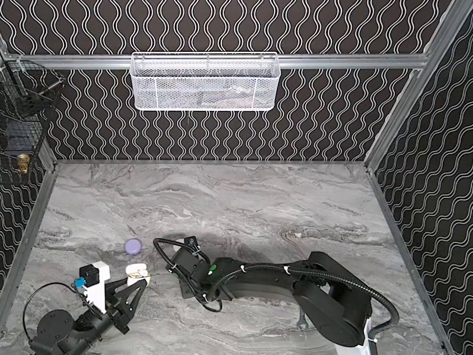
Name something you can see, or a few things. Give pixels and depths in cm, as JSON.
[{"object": "purple earbud charging case", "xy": [133, 246], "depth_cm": 100.4}, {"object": "brass fitting in basket", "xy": [23, 159], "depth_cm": 83.1}, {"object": "white wire mesh basket", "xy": [183, 81], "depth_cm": 103.8}]
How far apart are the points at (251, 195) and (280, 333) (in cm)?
45.6
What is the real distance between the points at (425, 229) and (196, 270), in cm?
71.2
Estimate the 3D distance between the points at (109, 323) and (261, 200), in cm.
66.8
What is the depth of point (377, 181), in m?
1.241
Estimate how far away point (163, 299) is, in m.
0.912
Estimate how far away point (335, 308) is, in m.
0.507
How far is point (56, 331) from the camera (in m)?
0.547
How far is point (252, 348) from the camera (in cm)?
83.5
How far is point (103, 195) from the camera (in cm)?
113.7
